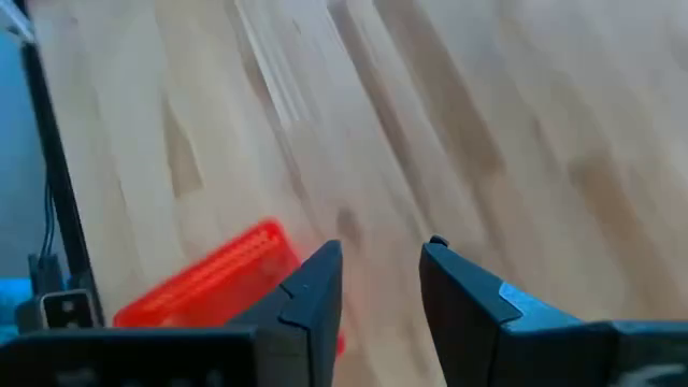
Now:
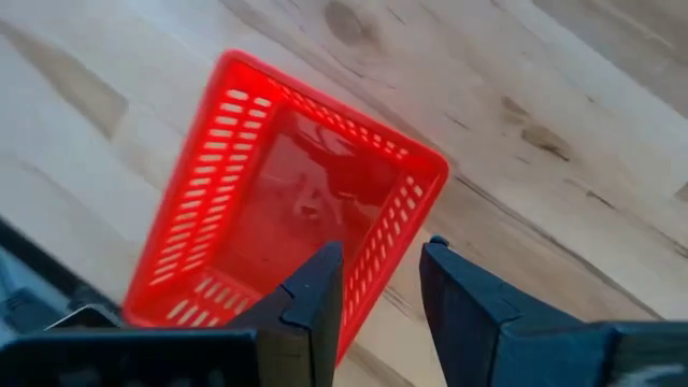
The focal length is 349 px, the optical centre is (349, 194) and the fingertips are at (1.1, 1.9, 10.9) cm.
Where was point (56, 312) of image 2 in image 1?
[61, 282]
